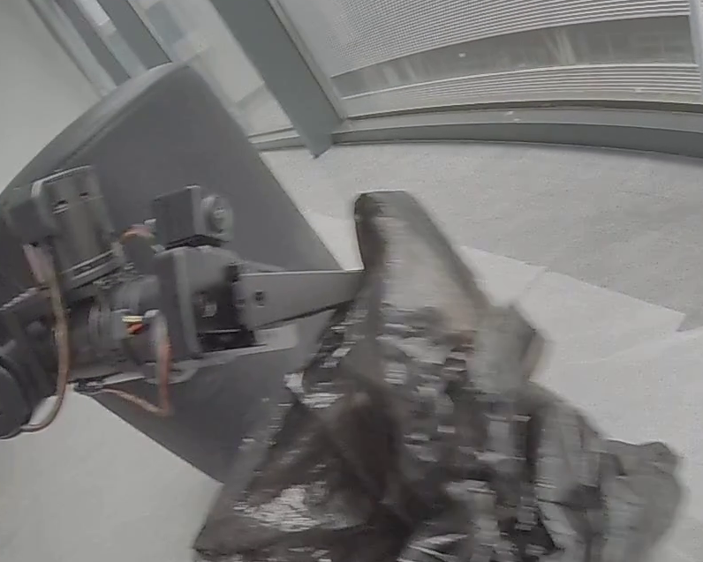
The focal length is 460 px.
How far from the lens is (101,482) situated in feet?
2.99

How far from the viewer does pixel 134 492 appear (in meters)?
0.80

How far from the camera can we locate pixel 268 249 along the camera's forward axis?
44.7 centimetres

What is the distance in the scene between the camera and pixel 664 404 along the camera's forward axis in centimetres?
35.6

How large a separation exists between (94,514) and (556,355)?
3.103 ft

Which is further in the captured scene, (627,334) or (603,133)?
(603,133)

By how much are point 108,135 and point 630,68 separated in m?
0.77

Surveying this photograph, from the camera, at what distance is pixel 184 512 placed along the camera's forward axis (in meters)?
0.67

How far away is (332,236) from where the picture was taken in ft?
3.42

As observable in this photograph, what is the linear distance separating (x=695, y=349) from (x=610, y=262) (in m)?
0.18

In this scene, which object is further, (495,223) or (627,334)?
(495,223)

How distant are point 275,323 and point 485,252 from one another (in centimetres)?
52.4

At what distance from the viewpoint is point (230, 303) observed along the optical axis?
0.731 feet

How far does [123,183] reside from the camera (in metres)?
0.35

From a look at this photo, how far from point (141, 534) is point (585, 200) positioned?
922 mm

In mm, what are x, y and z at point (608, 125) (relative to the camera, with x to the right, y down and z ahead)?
(434, -294, 723)

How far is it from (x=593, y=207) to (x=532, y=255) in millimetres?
132

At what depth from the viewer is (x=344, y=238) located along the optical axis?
1.01 m

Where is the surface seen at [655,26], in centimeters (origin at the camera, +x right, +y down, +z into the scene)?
(44.4, -42.9, 59.1)

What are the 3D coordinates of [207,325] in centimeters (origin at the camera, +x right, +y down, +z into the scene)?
(-6.9, 1.9, 22.0)
